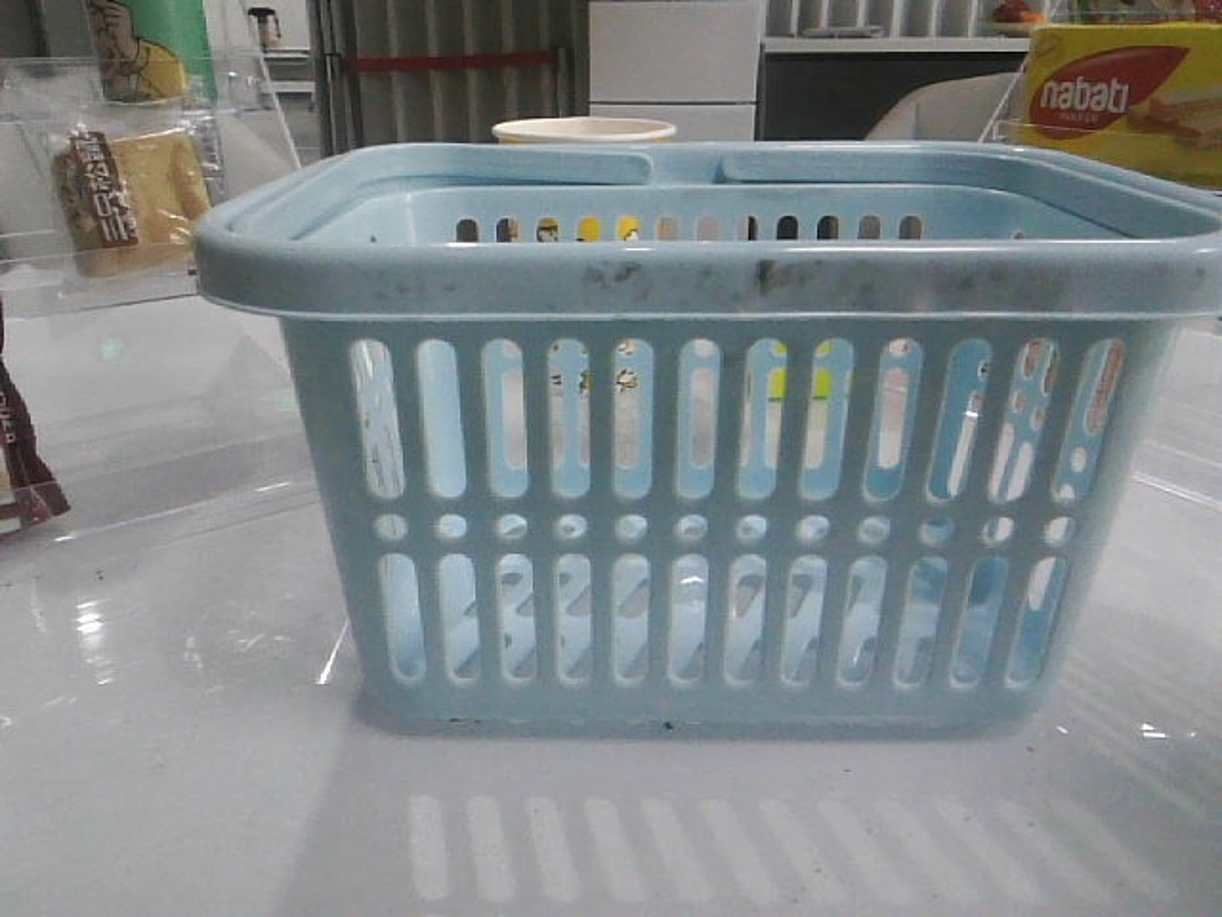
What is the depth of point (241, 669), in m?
0.378
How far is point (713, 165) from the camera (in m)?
0.446
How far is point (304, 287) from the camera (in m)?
0.243
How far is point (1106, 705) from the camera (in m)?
0.356
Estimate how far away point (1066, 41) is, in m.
0.619
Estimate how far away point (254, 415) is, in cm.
62.5
